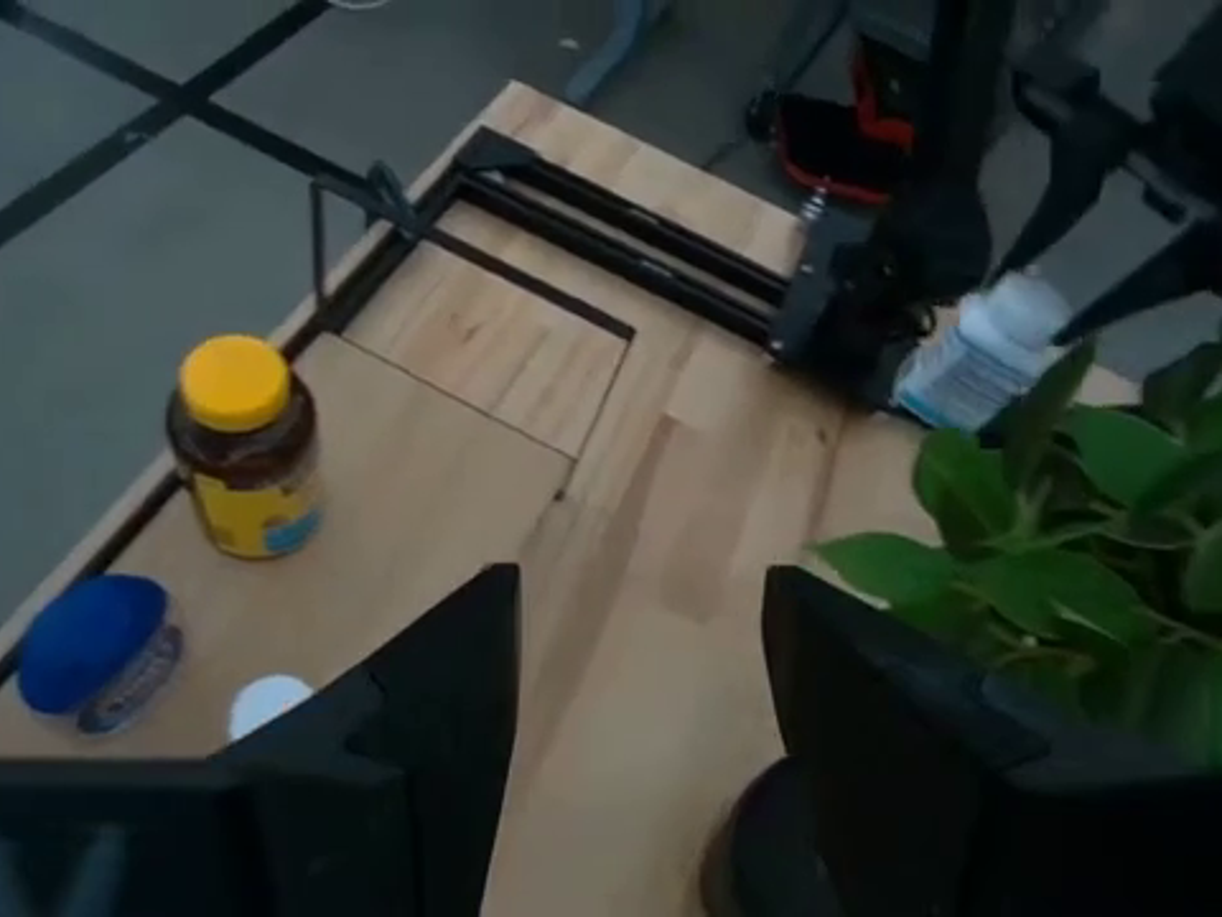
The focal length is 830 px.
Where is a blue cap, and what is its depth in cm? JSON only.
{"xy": [95, 625], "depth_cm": 35.5}
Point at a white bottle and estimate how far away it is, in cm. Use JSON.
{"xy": [976, 365], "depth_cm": 41.7}
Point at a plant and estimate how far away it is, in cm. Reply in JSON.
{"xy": [1151, 576], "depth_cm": 19.0}
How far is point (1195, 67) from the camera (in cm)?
33.5
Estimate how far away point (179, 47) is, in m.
1.997
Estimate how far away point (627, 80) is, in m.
2.311
